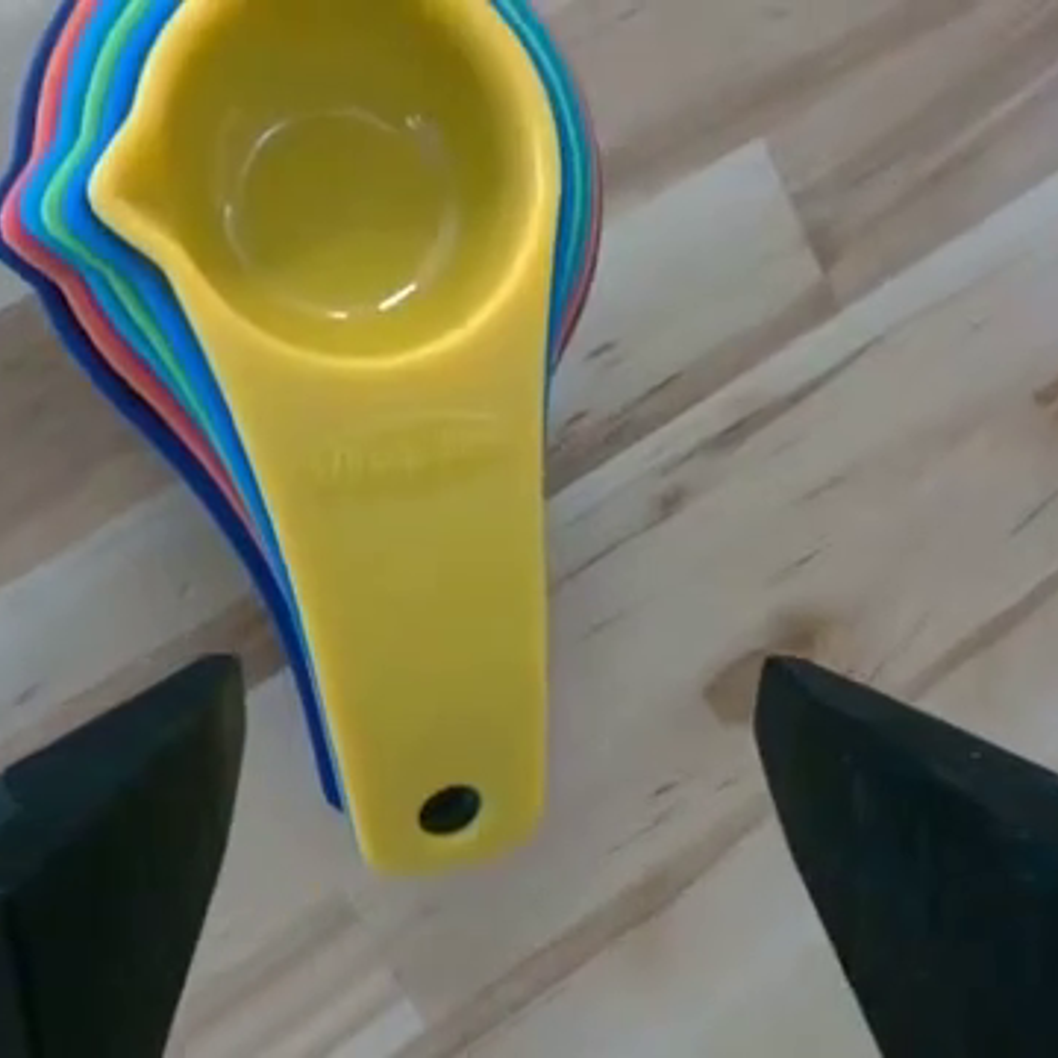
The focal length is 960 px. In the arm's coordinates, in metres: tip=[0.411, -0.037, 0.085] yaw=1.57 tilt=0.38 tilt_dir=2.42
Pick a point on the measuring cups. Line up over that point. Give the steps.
Measuring cups: pixel (318, 207)
Where the gripper would land: (455, 663)
Offset right in the image ≈ -0.017 m
Offset up in the image ≈ 0.063 m
Image right, in the arm's axes = (cos(yaw), sin(yaw)) = (cos(1.57), sin(1.57)) = (0.001, 1.000)
Image up, in the arm's axes = (-sin(yaw), cos(yaw)) = (-1.000, 0.001)
Move = offset right × image right + offset up × image up = -0.017 × (0.001, 1.000) + 0.063 × (-1.000, 0.001) = (-0.063, -0.017) m
Goal = tip + move = (0.411, -0.037) + (-0.063, -0.017) = (0.348, -0.054) m
Distance to move = √((-0.063)² + (-0.017)²) = 0.065 m
Already lined up (within 0.02 m)? 0.065 ≥ 0.02, so no
